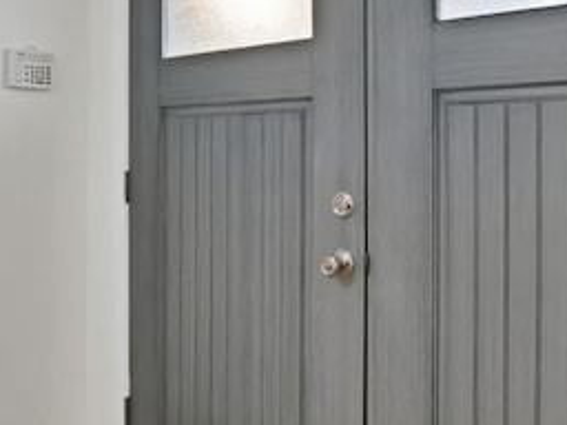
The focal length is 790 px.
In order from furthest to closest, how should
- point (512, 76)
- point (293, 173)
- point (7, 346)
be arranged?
point (7, 346)
point (293, 173)
point (512, 76)

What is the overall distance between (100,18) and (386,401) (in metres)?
1.61

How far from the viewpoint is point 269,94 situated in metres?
2.23

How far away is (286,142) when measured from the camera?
2.21 metres

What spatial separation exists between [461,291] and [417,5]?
26.7 inches

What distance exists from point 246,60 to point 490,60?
74 centimetres

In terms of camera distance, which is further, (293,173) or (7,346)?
(7,346)

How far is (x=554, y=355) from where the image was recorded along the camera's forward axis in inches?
69.5

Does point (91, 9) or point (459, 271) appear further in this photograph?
point (91, 9)

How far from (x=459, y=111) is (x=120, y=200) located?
128 cm

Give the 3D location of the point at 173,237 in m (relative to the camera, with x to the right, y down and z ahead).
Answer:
(-0.36, 0.08, 2.54)

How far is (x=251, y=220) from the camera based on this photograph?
2314 millimetres

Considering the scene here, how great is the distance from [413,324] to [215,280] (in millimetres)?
685

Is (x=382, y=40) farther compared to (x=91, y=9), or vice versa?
(x=91, y=9)

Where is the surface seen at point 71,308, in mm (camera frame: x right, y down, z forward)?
(-766, 348, 2794)

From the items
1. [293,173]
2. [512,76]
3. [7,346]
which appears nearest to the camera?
[512,76]

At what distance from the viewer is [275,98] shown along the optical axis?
2.22 meters

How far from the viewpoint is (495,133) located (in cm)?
182

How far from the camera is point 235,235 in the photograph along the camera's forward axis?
7.73ft

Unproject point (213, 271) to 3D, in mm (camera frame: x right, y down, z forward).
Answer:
(-219, 179, 2428)

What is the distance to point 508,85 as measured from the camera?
1.79 m

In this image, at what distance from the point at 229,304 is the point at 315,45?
32.0 inches

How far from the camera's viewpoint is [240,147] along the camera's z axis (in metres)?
2.33
